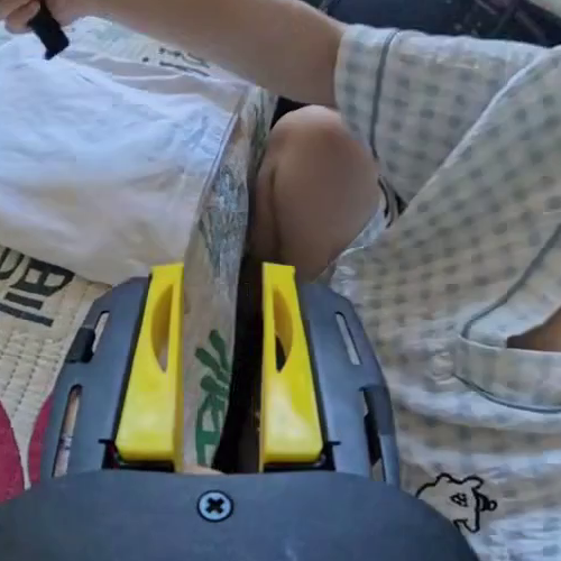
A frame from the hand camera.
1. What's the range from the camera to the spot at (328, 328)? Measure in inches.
3.7 in
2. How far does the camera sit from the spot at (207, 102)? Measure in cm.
34.6 cm
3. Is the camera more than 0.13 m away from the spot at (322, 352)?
nope
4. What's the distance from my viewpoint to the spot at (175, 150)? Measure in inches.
11.2 in
